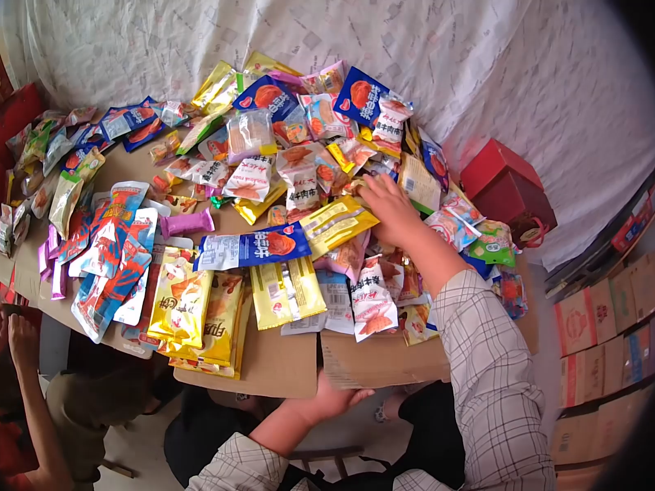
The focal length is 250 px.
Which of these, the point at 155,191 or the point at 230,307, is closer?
the point at 230,307

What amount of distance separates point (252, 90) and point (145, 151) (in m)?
0.286

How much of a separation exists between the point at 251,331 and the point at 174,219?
235mm

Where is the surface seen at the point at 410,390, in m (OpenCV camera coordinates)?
(0.335, 0.562, 0.825)

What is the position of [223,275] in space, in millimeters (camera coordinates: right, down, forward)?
(-165, 49, 376)

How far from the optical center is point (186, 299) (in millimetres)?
330

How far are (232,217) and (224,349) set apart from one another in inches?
9.67

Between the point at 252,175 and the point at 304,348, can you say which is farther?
the point at 252,175

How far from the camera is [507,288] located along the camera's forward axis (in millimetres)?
540

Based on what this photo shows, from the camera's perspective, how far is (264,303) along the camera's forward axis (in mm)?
361

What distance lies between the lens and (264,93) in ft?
1.443

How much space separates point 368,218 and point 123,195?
0.454 meters

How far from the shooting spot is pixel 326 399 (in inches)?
13.06

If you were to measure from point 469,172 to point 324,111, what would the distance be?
21.33 inches

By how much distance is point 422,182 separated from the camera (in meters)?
0.524

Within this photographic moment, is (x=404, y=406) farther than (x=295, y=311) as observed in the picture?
Yes

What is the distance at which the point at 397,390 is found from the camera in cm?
76.2

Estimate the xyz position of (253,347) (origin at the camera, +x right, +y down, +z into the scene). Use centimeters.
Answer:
(-11.2, 16.0, 35.7)

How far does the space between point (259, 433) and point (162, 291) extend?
0.266 m

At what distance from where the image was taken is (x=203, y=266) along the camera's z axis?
1.089 ft

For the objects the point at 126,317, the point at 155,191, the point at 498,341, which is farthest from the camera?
the point at 155,191

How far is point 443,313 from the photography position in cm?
31.2

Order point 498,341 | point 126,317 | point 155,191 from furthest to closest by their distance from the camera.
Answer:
point 155,191 → point 126,317 → point 498,341
